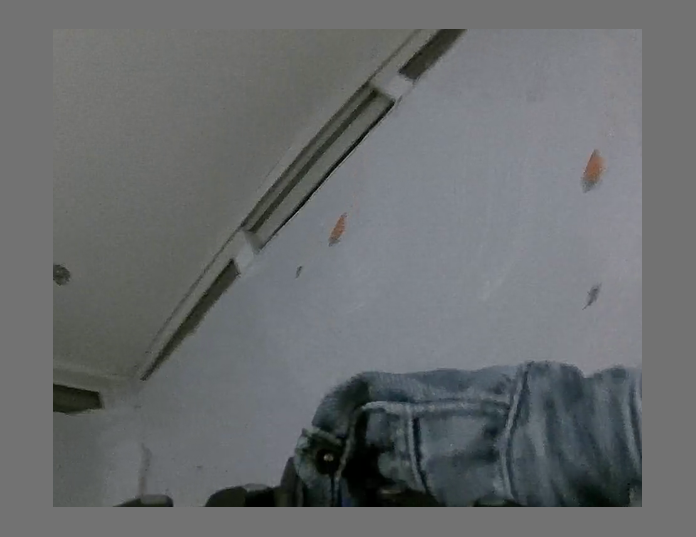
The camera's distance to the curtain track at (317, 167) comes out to 98.6 cm.
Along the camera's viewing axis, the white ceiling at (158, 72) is 75.3 cm out.
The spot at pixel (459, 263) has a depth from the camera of 70.3 cm.
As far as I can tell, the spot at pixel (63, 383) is 105.1 cm from the camera.
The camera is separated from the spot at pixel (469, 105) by 80.5 cm.
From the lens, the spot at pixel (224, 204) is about 99.3 cm away.
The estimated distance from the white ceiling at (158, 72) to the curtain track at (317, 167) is 38.7 cm.
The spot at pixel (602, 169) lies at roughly 60.0 cm from the camera.
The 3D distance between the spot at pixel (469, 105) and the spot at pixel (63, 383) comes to 115.8 cm.
